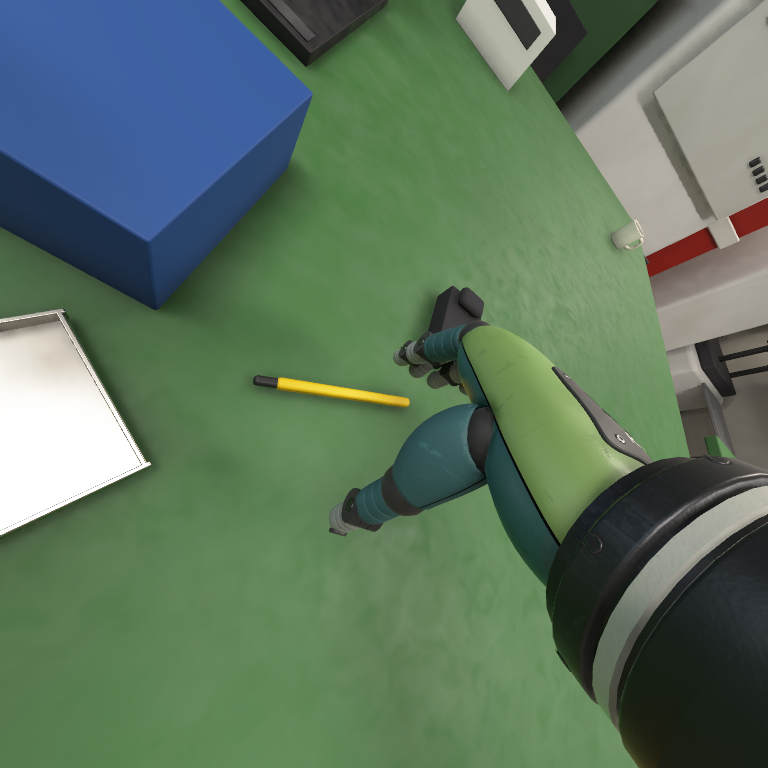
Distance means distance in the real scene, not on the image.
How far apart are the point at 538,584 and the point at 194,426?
424mm

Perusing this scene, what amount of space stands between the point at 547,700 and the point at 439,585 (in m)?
0.200

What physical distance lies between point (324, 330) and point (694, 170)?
2519mm

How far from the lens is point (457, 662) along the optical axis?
0.910ft

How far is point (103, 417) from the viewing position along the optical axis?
18.3 centimetres

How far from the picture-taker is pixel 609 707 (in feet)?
0.169

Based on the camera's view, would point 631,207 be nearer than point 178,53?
No

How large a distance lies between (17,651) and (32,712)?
0.029 m

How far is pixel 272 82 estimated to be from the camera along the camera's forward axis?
9.30 inches

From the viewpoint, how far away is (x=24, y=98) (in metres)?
0.142

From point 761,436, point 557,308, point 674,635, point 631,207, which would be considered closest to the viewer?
point 674,635

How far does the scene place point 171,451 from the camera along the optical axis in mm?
201

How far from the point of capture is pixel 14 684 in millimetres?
143

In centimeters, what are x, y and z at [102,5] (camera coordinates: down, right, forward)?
(-22.5, -16.7, 17.6)

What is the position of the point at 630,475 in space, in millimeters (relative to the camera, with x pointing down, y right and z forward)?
(19, 52, 62)

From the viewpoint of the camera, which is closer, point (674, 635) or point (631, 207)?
point (674, 635)

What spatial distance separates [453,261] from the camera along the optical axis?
0.459 m

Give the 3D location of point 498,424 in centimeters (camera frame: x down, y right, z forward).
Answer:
(1.2, 3.4, 8.9)

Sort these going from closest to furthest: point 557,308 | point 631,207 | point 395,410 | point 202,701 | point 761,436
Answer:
1. point 202,701
2. point 395,410
3. point 557,308
4. point 631,207
5. point 761,436

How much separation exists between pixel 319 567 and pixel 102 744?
0.131 meters

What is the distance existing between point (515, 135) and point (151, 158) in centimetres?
96.0

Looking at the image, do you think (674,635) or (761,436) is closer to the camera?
(674,635)

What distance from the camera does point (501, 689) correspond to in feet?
0.972
